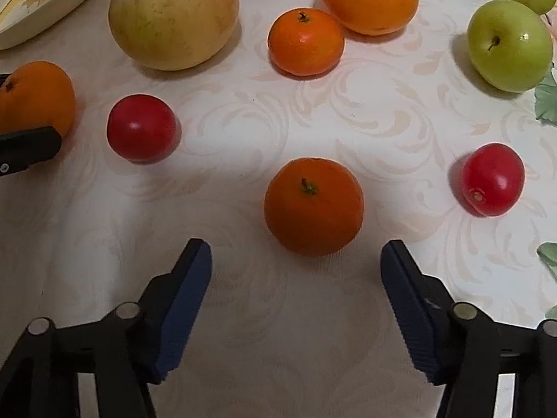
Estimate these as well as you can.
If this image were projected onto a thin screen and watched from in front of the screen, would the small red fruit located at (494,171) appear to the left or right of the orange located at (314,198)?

Right.

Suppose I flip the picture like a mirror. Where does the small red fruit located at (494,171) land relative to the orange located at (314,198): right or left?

Left.

